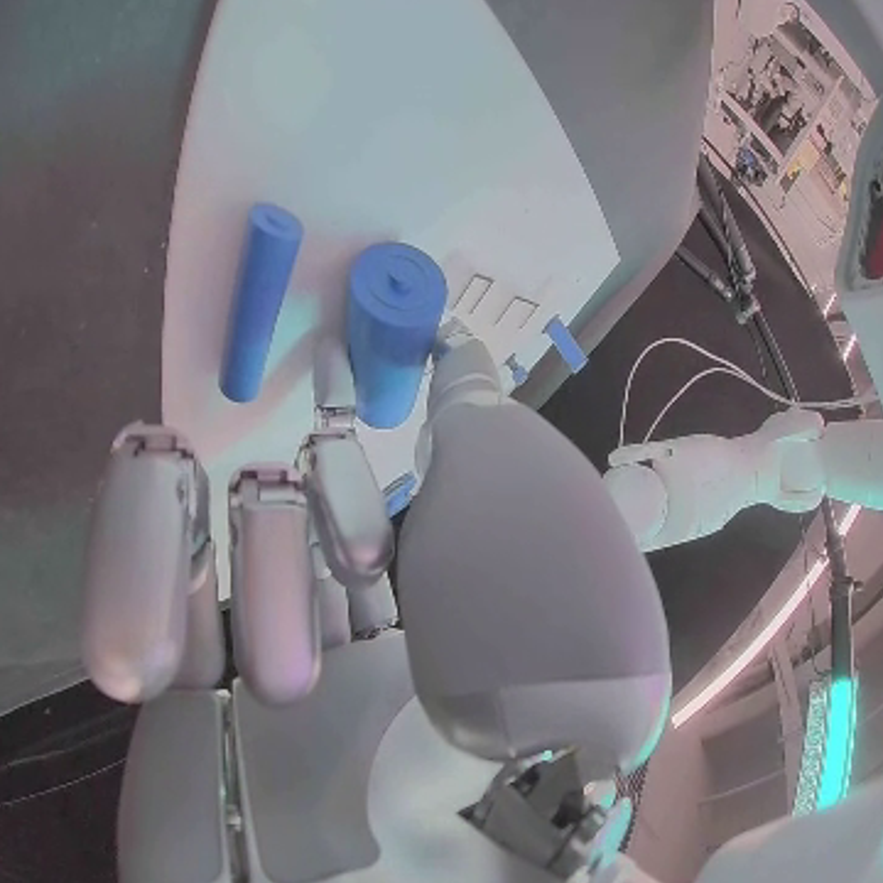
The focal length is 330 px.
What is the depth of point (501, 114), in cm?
9.2
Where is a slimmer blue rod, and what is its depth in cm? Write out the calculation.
Pixel: (258, 295)
Edges: (240, 403), (279, 210)
Span in the image = sqrt((279 - 240)^2 + (403 - 210)^2) = 197 px
Real span: about 4.9 cm
Distance from the camera = focal length * real span / span in the image = 330 * 4.9 / 197 = 8.2 cm
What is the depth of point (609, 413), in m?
0.676
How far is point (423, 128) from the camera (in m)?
0.082
